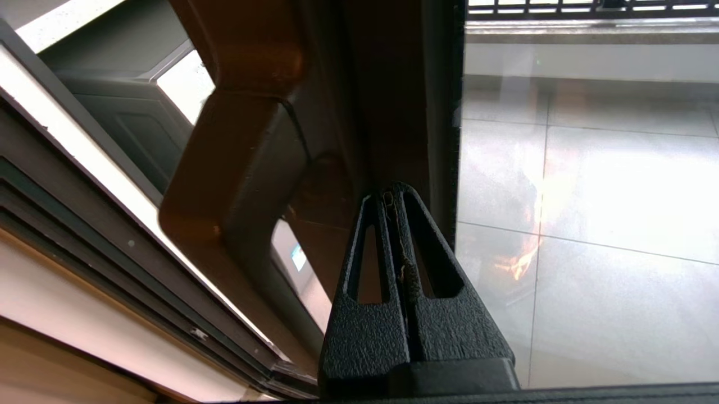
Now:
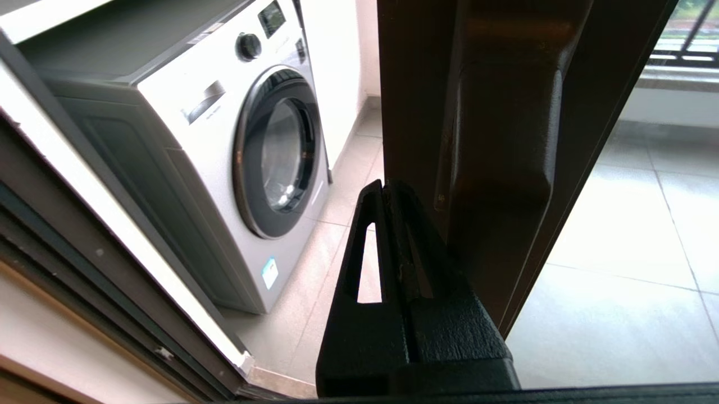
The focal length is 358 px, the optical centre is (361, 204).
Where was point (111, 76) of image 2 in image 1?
[134, 73]
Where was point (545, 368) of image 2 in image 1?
[580, 351]
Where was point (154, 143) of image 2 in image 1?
[177, 135]
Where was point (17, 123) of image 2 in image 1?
[45, 127]
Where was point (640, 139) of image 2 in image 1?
[697, 103]
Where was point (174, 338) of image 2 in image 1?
[208, 319]
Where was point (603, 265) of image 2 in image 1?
[647, 243]
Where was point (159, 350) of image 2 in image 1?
[194, 331]
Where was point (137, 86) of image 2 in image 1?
[156, 82]
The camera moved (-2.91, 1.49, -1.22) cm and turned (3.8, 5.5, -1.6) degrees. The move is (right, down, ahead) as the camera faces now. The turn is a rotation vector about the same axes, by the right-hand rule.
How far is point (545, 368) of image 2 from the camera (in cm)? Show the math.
Match in image 1: (580, 351)
Lens distortion: small
Corrected for the turn = (580, 351) rotated by (-3.8, -5.5, 1.6) degrees = (537, 377)
Parallax in y = 377 - 368 = 9 px, too small to triangulate
Depth ≈ 99.3 cm
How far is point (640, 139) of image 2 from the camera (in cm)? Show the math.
Match in image 1: (697, 103)
Lens distortion: small
Corrected for the turn = (697, 103) rotated by (-3.8, -5.5, 1.6) degrees = (635, 143)
Parallax in x = 635 - 640 = -5 px, too small to triangulate
Depth ≈ 156.1 cm
